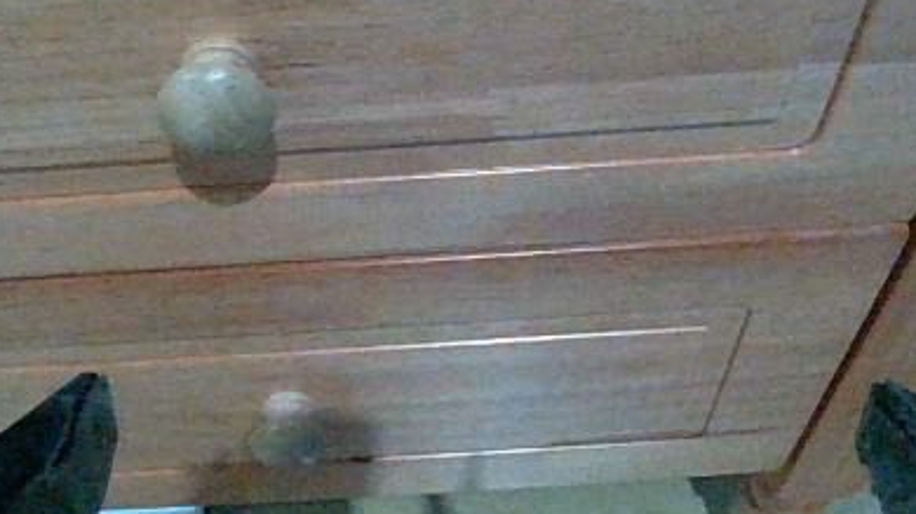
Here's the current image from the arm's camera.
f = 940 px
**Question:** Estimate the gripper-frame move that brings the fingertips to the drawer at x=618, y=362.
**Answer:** 2.4 in to the right, 4.8 in down and 6.3 in forward.

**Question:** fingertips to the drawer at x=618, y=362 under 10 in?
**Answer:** Yes.

